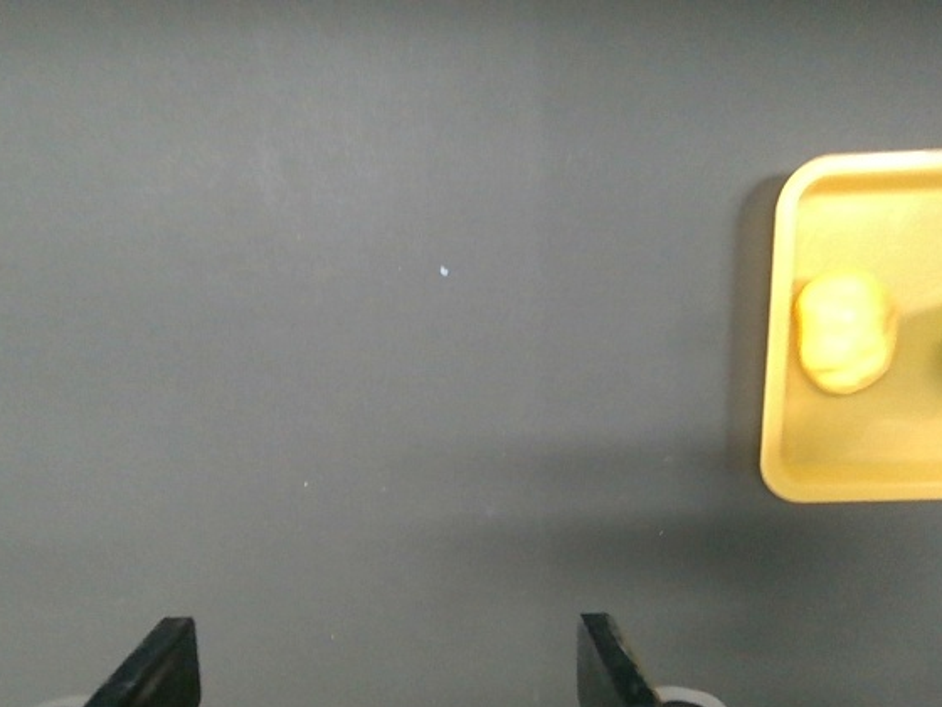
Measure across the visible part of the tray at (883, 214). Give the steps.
Real size ~ 26.3 cm
Opposite edges: (862, 155), (862, 499)
Apparent size = 499 - 155 = 344 px
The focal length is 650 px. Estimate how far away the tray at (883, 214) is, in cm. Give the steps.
Depth = focal length * real size / apparent size = 650 * 26.3 / 344 = 49.7 cm
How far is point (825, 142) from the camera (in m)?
0.494
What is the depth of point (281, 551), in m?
0.577
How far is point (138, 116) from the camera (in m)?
0.509
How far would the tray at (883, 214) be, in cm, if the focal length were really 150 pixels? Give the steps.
Depth = focal length * real size / apparent size = 150 * 26.3 / 344 = 11.5 cm
